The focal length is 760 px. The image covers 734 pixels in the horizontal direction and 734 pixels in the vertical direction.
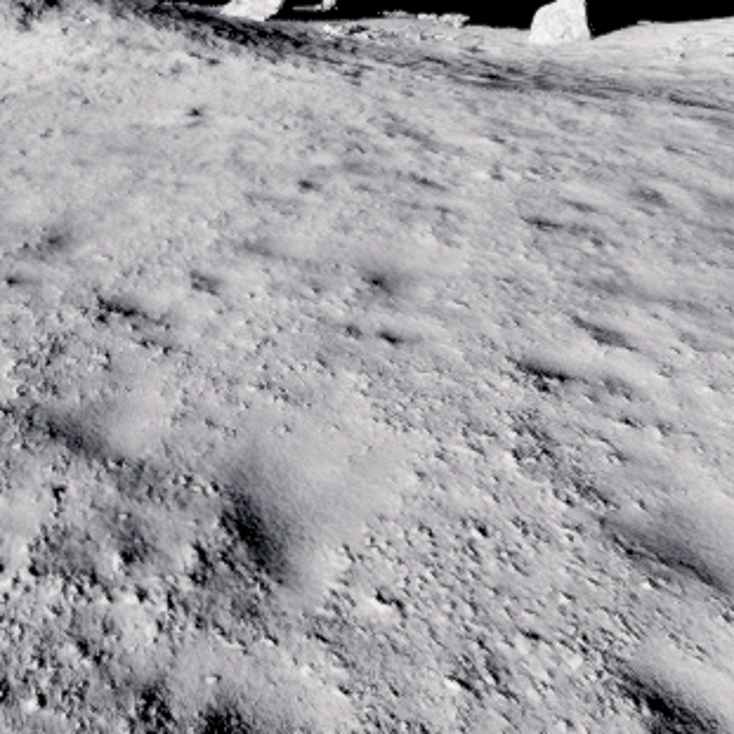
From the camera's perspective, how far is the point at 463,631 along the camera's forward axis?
422cm

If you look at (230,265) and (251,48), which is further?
(251,48)

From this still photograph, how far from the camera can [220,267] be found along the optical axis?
8494 millimetres

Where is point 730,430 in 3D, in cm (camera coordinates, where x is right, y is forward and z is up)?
(272, 609, -43)

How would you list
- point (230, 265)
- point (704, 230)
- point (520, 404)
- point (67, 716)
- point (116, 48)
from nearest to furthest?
point (67, 716) < point (520, 404) < point (230, 265) < point (704, 230) < point (116, 48)

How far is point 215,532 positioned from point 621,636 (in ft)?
7.58

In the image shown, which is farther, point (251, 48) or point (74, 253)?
point (251, 48)

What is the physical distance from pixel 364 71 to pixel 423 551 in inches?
837

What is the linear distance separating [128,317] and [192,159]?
6521 millimetres

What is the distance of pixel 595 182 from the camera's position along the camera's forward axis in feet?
39.7

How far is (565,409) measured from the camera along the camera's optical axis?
6.24 metres

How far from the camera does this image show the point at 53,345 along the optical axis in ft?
21.7

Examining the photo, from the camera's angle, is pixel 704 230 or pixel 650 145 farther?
pixel 650 145

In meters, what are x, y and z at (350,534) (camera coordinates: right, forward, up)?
(-0.12, 4.80, -0.99)

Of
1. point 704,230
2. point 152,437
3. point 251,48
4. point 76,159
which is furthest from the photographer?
point 251,48

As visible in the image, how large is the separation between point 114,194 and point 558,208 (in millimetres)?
6522

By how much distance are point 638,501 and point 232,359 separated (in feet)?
11.1

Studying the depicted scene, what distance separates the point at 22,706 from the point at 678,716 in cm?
303

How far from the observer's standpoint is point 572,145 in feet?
47.3

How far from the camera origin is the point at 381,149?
14.0 metres

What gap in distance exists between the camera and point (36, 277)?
26.0 feet

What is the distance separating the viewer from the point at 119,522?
15.4 ft

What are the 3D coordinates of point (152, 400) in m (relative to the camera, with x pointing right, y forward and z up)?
(-1.72, 5.97, -0.24)
